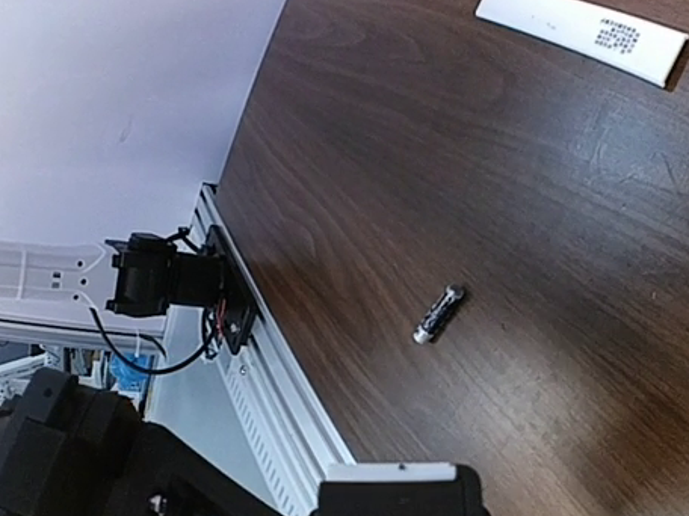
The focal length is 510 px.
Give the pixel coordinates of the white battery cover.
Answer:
(580,32)

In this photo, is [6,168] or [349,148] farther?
[6,168]

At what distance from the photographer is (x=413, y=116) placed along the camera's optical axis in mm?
351

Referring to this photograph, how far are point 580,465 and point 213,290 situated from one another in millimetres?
456

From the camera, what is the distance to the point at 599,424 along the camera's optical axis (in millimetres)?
203

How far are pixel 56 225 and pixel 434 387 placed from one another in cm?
63.8

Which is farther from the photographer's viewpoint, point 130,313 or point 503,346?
point 130,313

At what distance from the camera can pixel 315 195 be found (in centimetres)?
45.4

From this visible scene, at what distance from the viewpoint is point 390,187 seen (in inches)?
14.20

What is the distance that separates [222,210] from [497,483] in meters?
0.517

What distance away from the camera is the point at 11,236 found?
66.6 cm

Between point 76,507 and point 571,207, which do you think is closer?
point 76,507

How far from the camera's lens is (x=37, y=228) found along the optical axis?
678 mm

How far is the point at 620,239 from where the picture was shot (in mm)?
208

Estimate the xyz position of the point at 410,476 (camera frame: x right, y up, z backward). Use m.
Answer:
(0.009, -0.031, -0.068)

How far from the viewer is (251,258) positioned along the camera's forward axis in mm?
560

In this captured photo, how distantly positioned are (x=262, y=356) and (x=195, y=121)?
36.9 centimetres

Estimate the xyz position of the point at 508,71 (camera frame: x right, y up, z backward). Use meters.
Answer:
(0.096, 0.111, -0.279)

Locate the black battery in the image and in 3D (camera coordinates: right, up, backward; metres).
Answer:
(438, 314), at (0.055, -0.033, -0.294)
